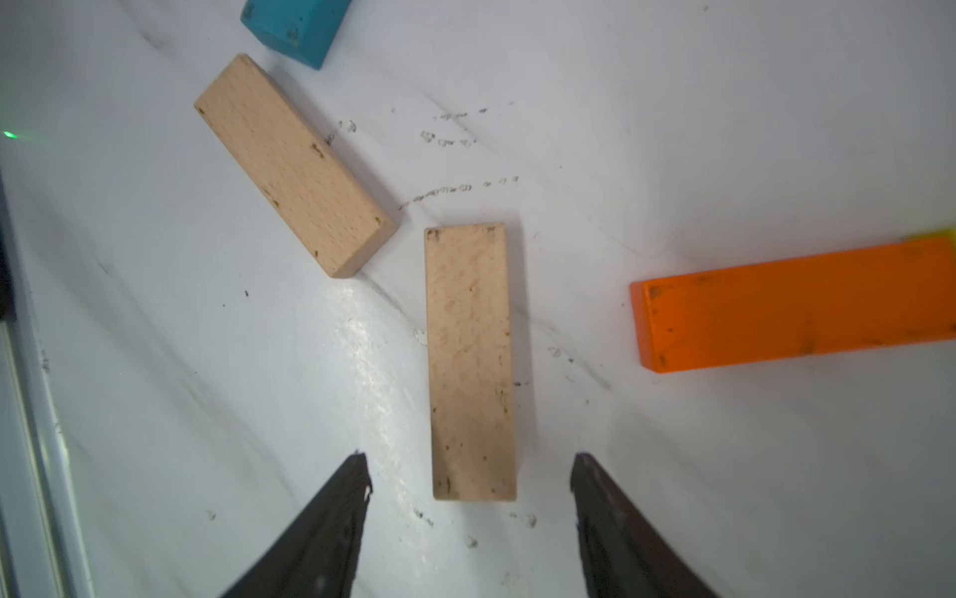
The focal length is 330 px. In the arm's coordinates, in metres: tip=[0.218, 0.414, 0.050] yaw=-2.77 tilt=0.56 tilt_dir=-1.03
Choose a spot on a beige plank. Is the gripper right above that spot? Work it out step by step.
Beige plank: at (471, 362)
Going straight down, the gripper lands at: (474, 450)
Offset right in the image ≈ -0.002 m
Offset up in the image ≈ 0.029 m
Image right, in the arm's axes = (cos(yaw), sin(yaw)) = (cos(-2.77), sin(-2.77)) = (-0.932, -0.363)
Image up, in the arm's axes = (-sin(yaw), cos(yaw)) = (0.363, -0.932)
Move = offset right × image right + offset up × image up = -0.002 × (-0.932, -0.363) + 0.029 × (0.363, -0.932) = (0.012, -0.026) m
New position = tip + move = (0.218, 0.414) + (0.012, -0.026) = (0.230, 0.388) m
Distance to move = √(0.012² + (-0.026)²) = 0.029 m
Lined up (within 0.02 m)? 0.029 ≥ 0.02, so no
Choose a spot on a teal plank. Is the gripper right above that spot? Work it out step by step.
Teal plank: at (295, 23)
Going straight down, the gripper lands at: (474, 450)
Offset right in the image ≈ -0.069 m
Offset up in the image ≈ 0.144 m
Image right, in the arm's axes = (cos(yaw), sin(yaw)) = (cos(-2.77), sin(-2.77)) = (-0.932, -0.363)
Image up, in the arm's axes = (-sin(yaw), cos(yaw)) = (0.363, -0.932)
Move = offset right × image right + offset up × image up = -0.069 × (-0.932, -0.363) + 0.144 × (0.363, -0.932) = (0.117, -0.109) m
New position = tip + move = (0.218, 0.414) + (0.117, -0.109) = (0.335, 0.305) m
Distance to move = √(0.117² + (-0.109)²) = 0.160 m
Lined up (within 0.02 m)? 0.160 ≥ 0.02, so no
